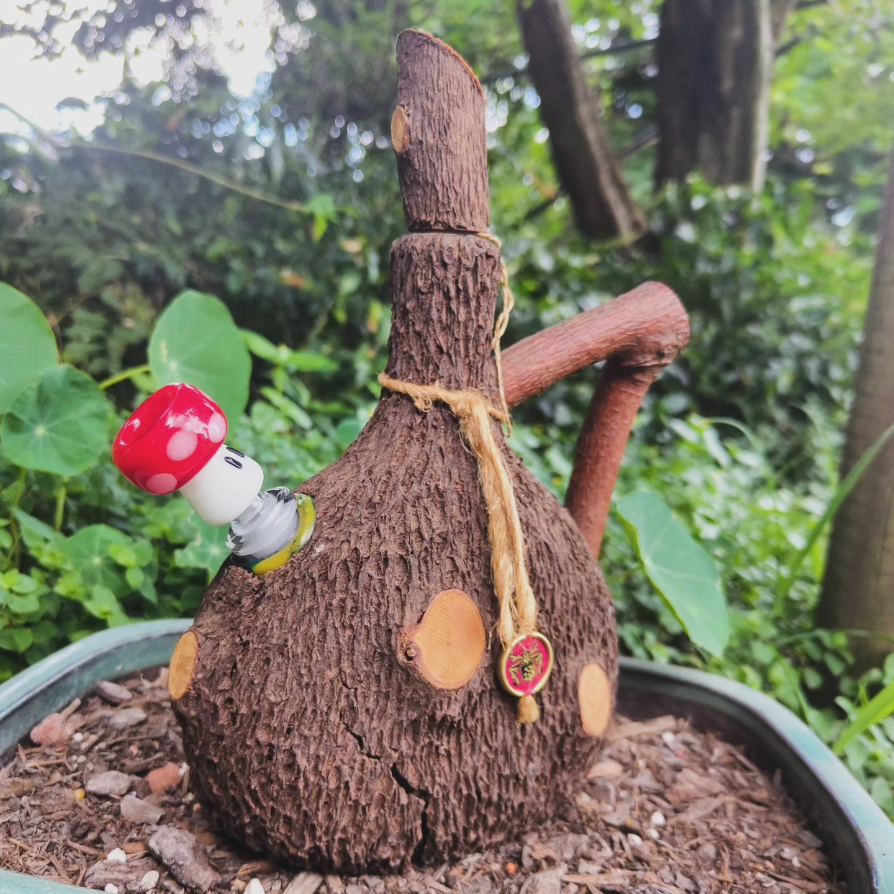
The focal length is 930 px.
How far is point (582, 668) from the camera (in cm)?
29.7
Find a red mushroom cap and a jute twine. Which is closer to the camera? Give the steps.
Red mushroom cap: pixel (169, 439), depth ≈ 24.3 cm
Jute twine: pixel (490, 487), depth ≈ 27.9 cm
Depths: 24.3 < 27.9
Closer to the camera: red mushroom cap
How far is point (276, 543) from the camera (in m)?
0.272
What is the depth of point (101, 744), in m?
0.321
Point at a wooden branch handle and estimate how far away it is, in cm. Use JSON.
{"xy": [618, 387], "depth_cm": 33.7}
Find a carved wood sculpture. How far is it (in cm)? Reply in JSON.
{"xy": [410, 563], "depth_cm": 27.0}
